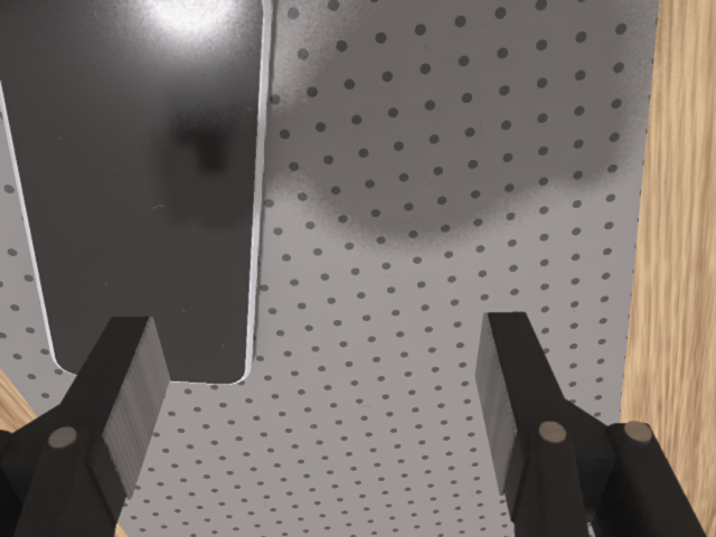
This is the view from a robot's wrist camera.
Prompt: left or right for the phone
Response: left

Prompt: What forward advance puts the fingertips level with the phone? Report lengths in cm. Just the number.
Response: 5.4

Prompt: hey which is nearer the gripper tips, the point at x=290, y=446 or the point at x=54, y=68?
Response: point at x=54, y=68

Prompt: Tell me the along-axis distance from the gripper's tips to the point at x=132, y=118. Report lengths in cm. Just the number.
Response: 5.4

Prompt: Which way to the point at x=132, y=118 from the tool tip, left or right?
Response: left

